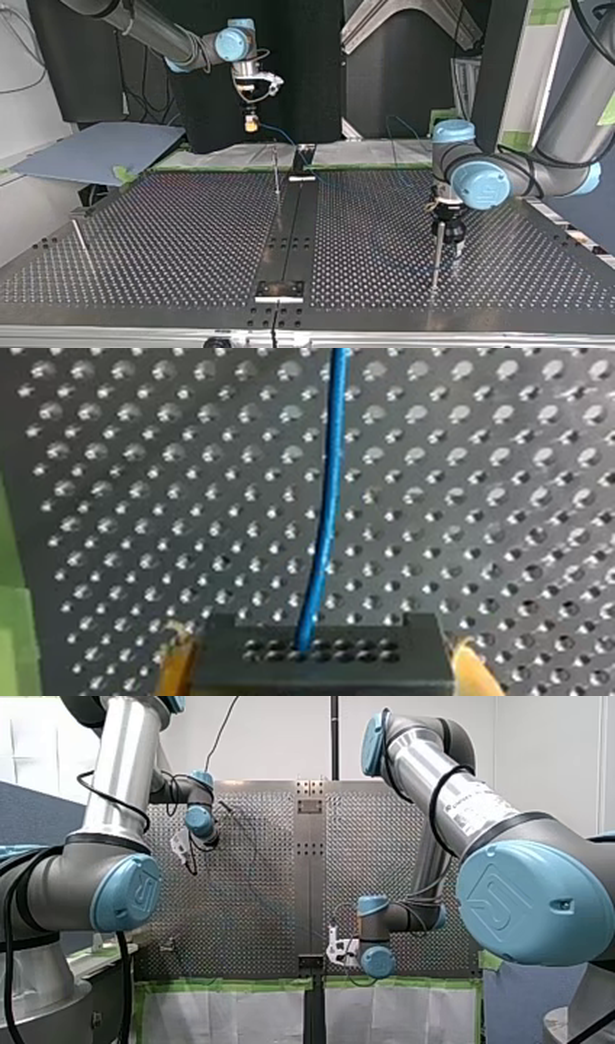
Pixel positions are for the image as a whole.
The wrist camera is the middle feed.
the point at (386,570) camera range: 39 cm
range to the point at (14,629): 43 cm
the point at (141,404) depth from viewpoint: 37 cm
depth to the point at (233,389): 37 cm
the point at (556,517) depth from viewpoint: 37 cm
